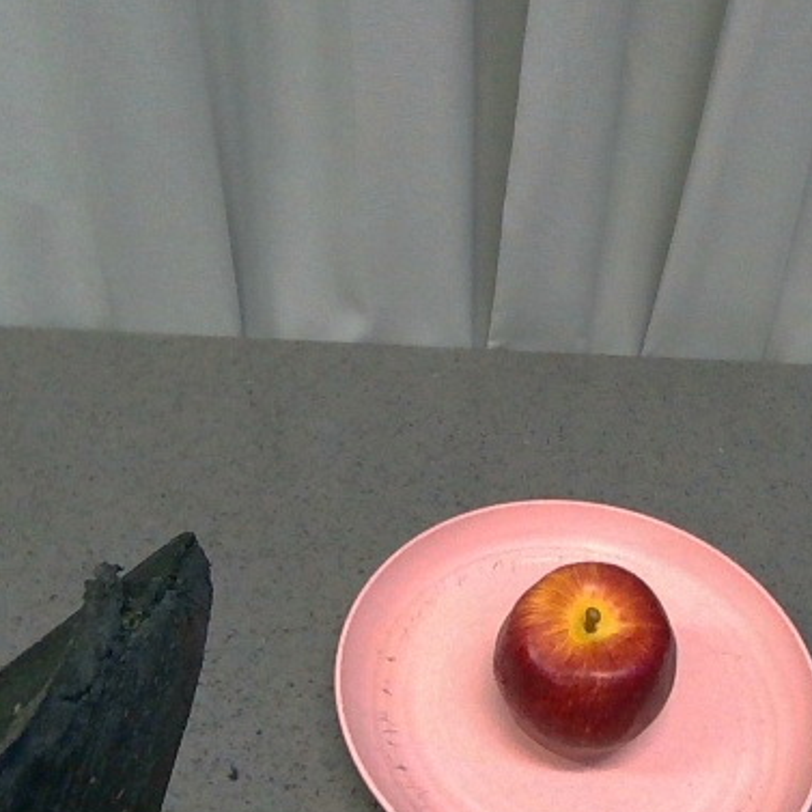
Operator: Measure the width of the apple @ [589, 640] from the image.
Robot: Around 7.7 centimeters
